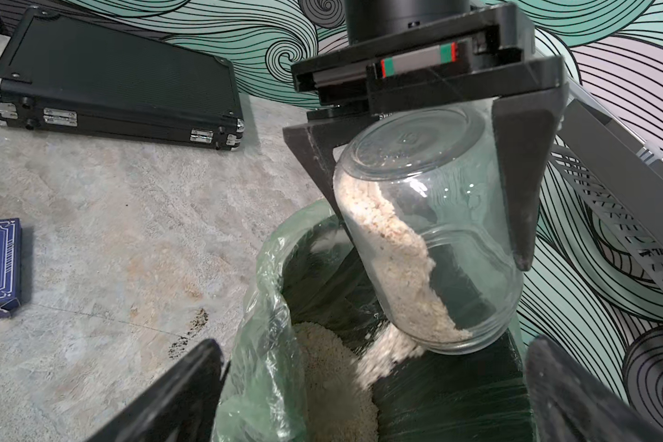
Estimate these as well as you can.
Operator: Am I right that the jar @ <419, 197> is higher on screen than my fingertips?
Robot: Yes.
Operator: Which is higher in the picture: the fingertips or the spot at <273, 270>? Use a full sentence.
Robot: In the picture, the spot at <273, 270> appears higher than the fingertips.
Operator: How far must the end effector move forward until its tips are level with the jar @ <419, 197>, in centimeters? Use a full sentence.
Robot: The fingertips would draw even with the jar @ <419, 197> after a forward move of 4.3 cm.
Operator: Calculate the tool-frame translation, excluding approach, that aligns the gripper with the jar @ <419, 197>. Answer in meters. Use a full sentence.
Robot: To center the jar @ <419, 197> on the tool axis, the gripper moves 0.019 m to the right and 0.027 m up.
